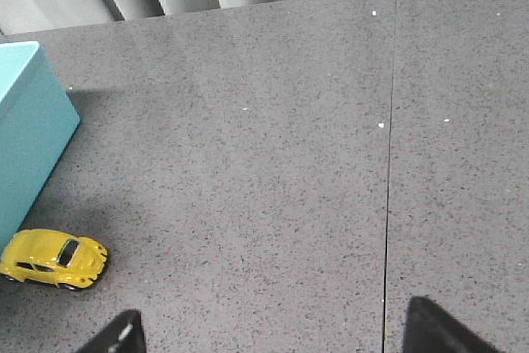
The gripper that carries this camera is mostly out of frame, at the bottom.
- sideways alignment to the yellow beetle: 182 mm left.
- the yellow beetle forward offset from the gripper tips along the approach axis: 286 mm.
